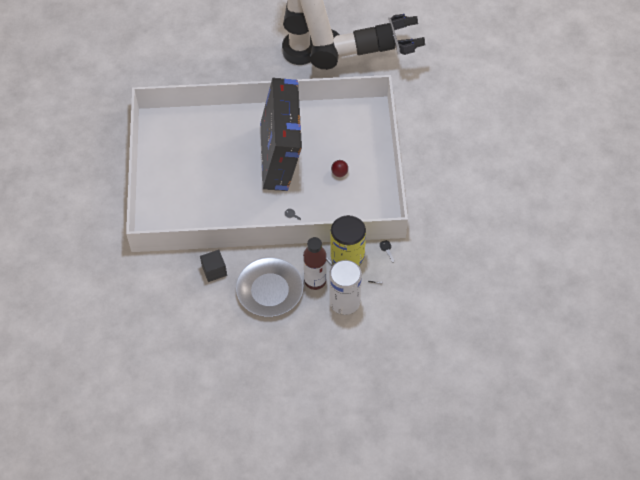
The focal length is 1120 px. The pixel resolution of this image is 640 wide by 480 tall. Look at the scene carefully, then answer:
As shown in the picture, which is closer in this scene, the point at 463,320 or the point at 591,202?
the point at 463,320

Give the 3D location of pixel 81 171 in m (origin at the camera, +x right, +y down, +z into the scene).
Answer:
(-0.544, -0.156, 2.553)

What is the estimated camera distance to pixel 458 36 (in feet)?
9.054

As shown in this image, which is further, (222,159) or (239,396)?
(222,159)

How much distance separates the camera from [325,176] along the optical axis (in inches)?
99.90

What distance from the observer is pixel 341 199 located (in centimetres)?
250.4

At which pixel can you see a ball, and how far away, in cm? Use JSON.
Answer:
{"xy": [339, 168], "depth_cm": 250.5}

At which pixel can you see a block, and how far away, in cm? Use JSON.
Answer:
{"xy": [213, 265], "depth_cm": 236.9}

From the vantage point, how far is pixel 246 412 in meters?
2.240

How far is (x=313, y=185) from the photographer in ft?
8.283

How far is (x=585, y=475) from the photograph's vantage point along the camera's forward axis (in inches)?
85.27

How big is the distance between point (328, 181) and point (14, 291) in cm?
72.8

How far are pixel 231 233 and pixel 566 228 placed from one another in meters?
0.735

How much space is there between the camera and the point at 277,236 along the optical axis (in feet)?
7.933

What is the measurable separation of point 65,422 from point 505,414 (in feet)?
2.881

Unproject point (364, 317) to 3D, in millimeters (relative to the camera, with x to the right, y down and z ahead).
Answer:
(94, 163, 2350)

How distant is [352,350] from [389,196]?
1.283 feet

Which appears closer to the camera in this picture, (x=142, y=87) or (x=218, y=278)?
(x=218, y=278)

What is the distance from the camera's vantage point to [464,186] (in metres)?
2.524
